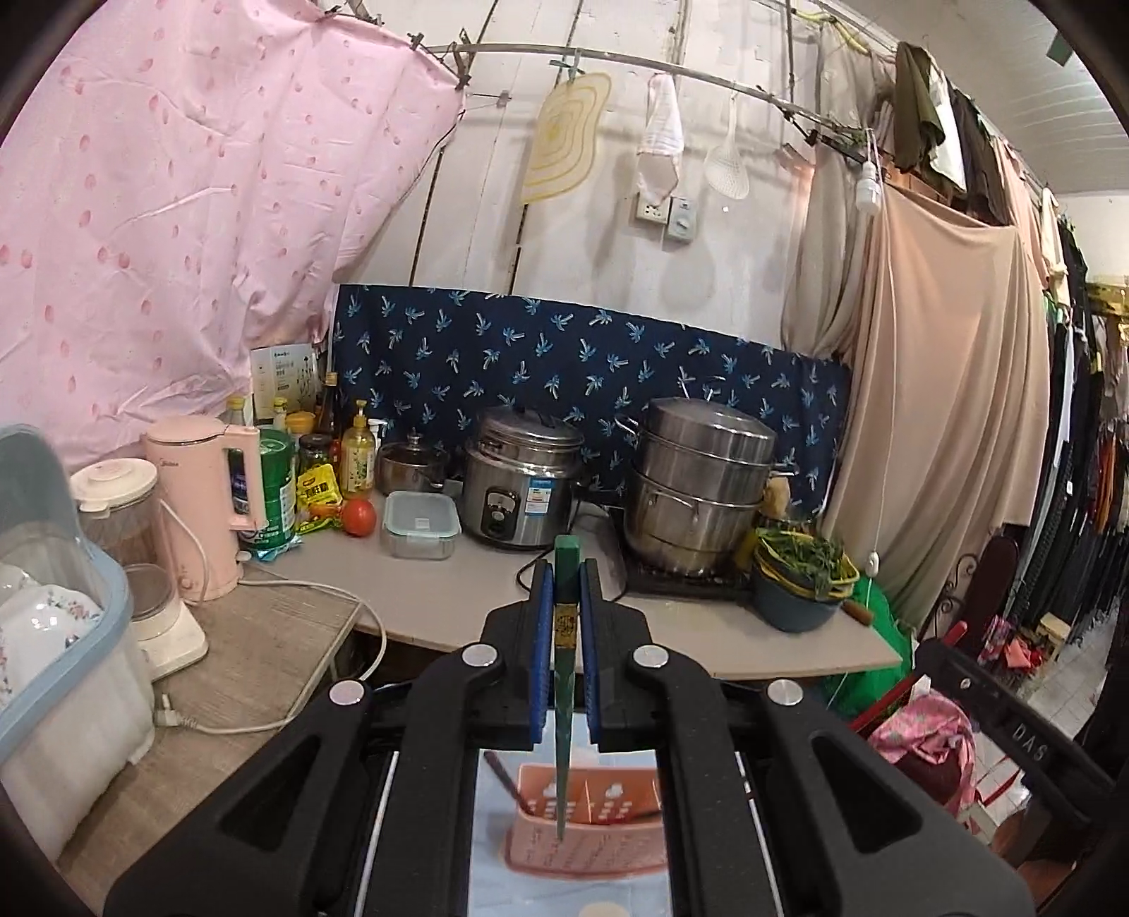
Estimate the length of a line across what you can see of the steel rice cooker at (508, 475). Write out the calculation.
Physical size ≈ 22.8 cm
Opposite edges: (467, 468), (576, 488)
Size in the image = sqrt((576 - 467)^2 + (488 - 468)^2) = 111 px
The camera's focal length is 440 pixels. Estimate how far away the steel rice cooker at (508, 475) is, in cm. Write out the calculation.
Depth = focal length * physical size / size in the image = 440 * 22.8 / 111 = 90.4 cm
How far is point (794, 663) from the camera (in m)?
0.65
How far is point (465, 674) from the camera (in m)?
0.07
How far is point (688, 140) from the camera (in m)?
1.00
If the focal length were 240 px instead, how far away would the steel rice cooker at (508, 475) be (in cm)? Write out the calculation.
Depth = focal length * physical size / size in the image = 240 * 22.8 / 111 = 49.3 cm
